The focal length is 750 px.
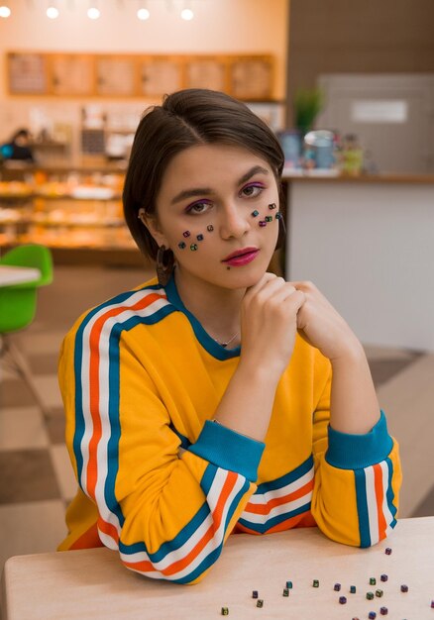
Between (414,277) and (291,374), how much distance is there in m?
4.29

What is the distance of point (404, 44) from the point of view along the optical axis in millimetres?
9203

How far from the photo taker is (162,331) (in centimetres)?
107

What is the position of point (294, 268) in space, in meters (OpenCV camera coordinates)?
(0.57, -0.30, 5.48)

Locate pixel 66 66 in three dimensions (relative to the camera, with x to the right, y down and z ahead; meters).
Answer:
(-1.94, -3.15, 9.70)

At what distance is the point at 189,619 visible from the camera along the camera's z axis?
2.60ft

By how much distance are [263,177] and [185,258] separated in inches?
6.1

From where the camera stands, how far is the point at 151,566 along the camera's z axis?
0.88 m

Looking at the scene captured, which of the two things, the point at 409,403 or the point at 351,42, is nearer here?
the point at 409,403

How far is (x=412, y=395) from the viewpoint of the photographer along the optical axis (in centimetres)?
417

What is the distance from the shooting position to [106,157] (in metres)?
9.56

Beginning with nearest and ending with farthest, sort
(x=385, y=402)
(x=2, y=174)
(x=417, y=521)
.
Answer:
(x=417, y=521) < (x=385, y=402) < (x=2, y=174)

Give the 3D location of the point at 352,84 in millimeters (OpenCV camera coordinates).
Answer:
(1686, -2810, 9336)

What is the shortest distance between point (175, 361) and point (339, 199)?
4412 millimetres

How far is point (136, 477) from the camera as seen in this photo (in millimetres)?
936

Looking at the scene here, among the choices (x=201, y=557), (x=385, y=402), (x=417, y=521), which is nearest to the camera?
(x=201, y=557)

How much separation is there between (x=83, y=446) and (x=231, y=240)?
332mm

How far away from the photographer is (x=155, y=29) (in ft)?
31.6

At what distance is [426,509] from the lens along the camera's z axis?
107 inches

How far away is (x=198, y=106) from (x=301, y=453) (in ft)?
1.70

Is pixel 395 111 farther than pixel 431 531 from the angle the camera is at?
Yes

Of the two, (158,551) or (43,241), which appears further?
(43,241)

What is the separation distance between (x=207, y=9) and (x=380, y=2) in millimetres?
2150
